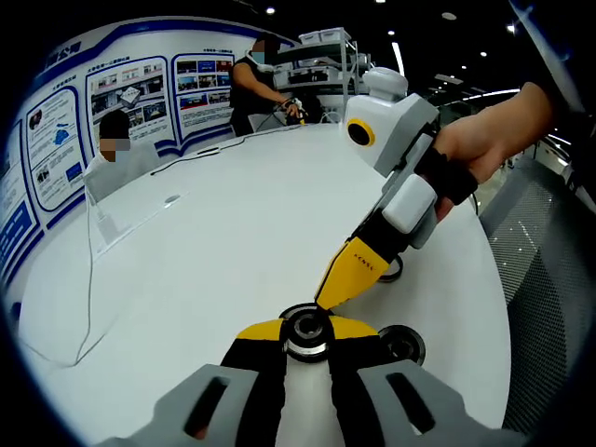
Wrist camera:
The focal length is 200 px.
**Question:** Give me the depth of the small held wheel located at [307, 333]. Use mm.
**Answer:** Depth: 119 mm.

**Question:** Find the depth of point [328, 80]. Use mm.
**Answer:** I'd estimate 1857 mm.

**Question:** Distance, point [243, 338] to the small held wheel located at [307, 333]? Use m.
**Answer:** Around 0.05 m, point to point.

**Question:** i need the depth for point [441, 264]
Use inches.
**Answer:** Point [441, 264] sits about 7 in away.

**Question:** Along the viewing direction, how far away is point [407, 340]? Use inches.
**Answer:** Estimated at 4 in.

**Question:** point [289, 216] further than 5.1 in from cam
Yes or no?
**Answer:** Yes

